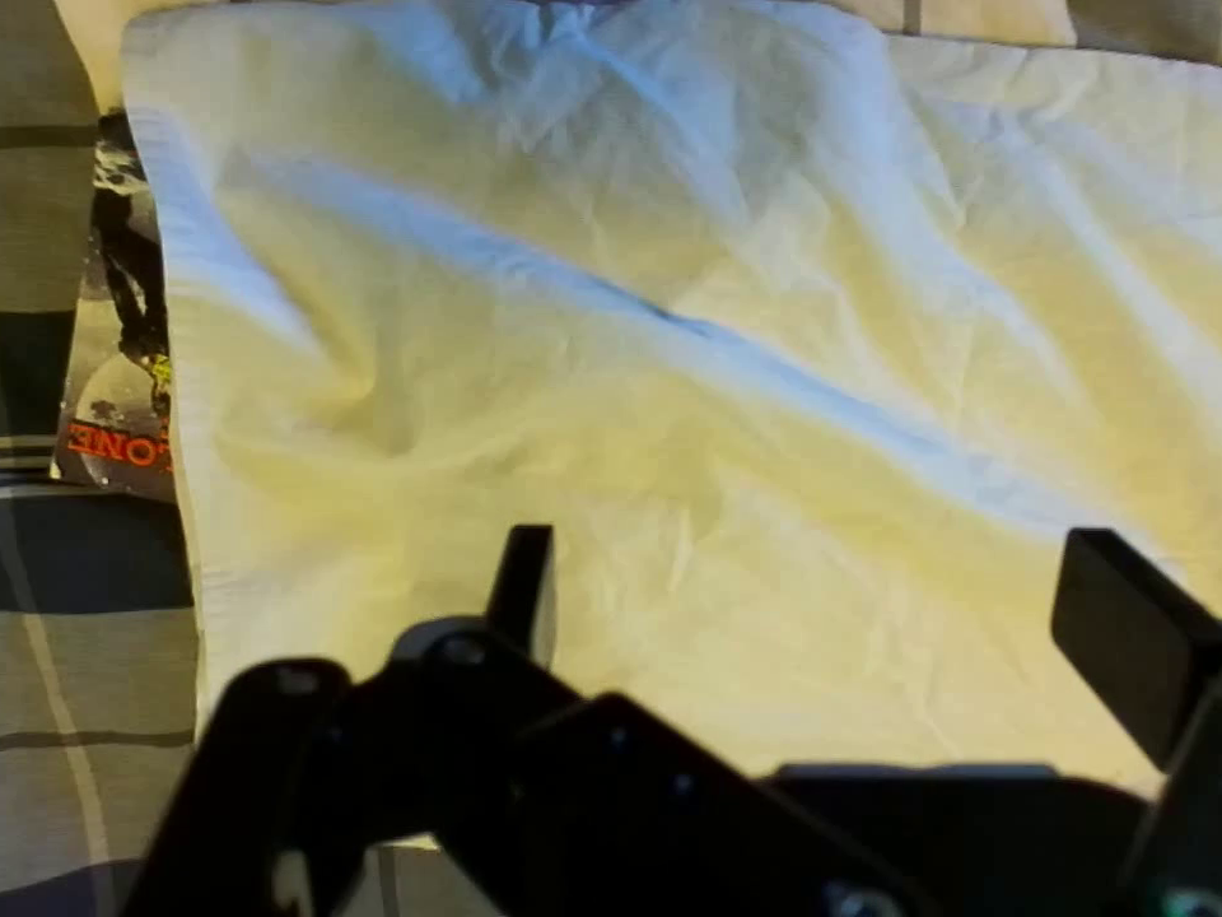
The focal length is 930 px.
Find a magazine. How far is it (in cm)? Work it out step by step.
Pixel: (113, 369)
Edges: (98, 122), (113, 492)
Span in pixels = √((113 − 98)² + (492 − 122)²) = 370 px
Physical span ≈ 16.8 cm
Depth = focal length × physical span ÷ span in pixels = 930 × 16.8 ÷ 370 = 42.2 cm
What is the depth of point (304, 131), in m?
0.408
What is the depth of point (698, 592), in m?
0.433
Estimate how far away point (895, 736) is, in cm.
46.1
